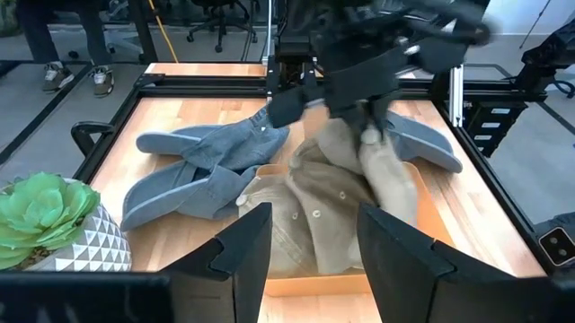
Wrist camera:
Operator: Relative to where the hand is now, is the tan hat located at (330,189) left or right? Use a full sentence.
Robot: The tan hat located at (330,189) lies to the gripper's right.
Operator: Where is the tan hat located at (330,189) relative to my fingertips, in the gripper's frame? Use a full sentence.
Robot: In the end effector's own frame, reaching the tan hat located at (330,189) takes a move of 3.6 cm right, 9.1 cm down and 21.8 cm forward.
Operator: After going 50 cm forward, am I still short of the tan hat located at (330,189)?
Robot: no
